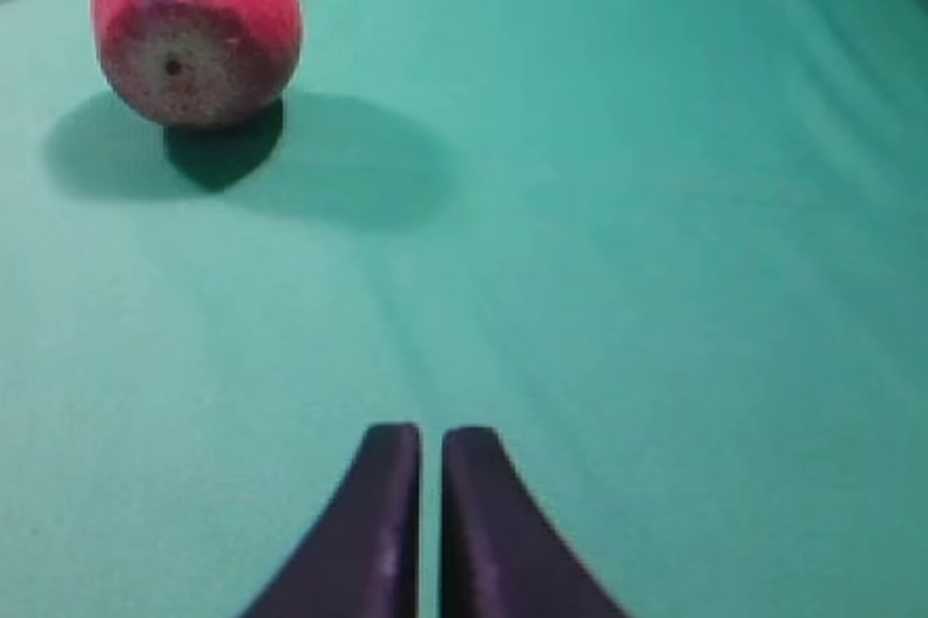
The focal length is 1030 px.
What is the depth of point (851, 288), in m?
0.348
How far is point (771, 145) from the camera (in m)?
0.413
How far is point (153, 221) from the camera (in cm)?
36.7
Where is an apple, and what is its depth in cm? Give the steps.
Location: (195, 5)
Opposite edges: (95, 19), (300, 19)
Size in pixels = 300 - 95 = 205 px
True size ≈ 7.4 cm
Distance from the camera = focal length × true size / size in pixels = 1030 × 7.4 / 205 = 37.2 cm
